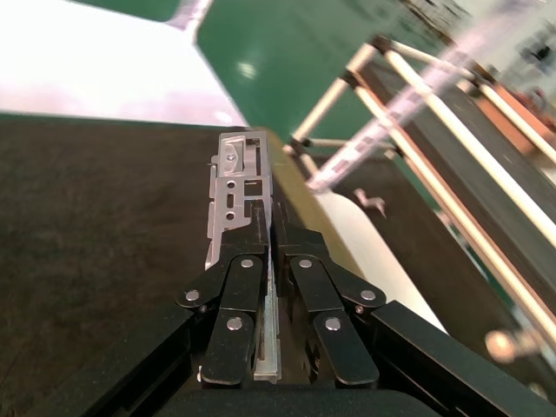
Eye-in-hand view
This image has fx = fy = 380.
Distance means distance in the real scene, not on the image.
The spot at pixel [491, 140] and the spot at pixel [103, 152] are one hundred twenty-five centimetres apart.
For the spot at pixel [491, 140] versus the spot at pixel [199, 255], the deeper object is the spot at pixel [491, 140].
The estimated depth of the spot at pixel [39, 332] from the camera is twenty centimetres.
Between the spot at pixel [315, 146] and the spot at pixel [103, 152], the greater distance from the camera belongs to the spot at pixel [315, 146].
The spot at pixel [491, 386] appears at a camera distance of eight centimetres.
